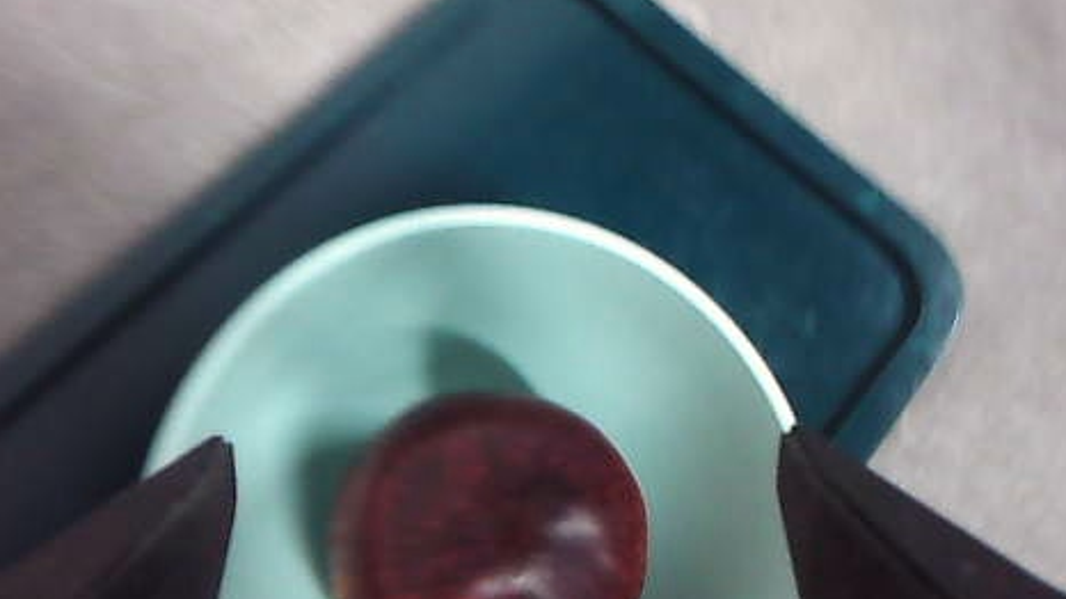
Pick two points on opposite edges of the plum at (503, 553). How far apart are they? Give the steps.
True size ≈ 5.9 cm
Edge pixels: (335, 553), (646, 553)
Size in pixels = 646 − 335 = 311 px
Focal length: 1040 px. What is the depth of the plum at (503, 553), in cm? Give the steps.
Distance = focal length × true size ÷ size in pixels = 1040 × 5.9 ÷ 311 = 19.7 cm
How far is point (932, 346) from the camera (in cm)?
26.9
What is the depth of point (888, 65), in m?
0.309
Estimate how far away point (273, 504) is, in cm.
22.9
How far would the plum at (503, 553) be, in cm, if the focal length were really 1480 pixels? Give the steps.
Distance = focal length × true size ÷ size in pixels = 1480 × 5.9 ÷ 311 = 28.1 cm
